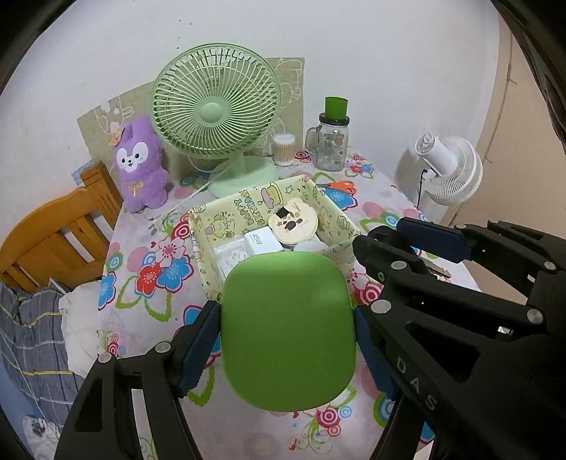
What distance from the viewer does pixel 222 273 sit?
12.64 inches

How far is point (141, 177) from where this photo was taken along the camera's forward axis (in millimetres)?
389

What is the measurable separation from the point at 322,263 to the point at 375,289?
0.23 metres

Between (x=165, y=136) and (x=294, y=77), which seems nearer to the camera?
(x=165, y=136)

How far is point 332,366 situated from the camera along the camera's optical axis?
0.10 meters

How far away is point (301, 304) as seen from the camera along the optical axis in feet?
0.37

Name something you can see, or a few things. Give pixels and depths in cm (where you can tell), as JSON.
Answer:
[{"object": "smooth green rounded case", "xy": [288, 329], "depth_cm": 10.5}, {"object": "yellow fabric basket", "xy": [209, 244]}]

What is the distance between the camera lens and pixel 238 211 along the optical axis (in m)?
0.33

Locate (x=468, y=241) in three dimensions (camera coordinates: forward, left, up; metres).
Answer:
(0.087, -0.099, 0.003)

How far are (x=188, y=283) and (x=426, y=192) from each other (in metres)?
0.84

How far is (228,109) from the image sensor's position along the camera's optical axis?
26.8 cm

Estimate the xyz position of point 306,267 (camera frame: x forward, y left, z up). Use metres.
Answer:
(0.123, -0.012, -0.011)

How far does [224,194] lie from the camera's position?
0.46m

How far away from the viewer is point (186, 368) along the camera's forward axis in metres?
0.07

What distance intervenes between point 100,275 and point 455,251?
3.088ft

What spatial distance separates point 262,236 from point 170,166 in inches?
14.80

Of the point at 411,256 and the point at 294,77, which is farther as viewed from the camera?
the point at 294,77

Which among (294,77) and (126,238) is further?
(294,77)
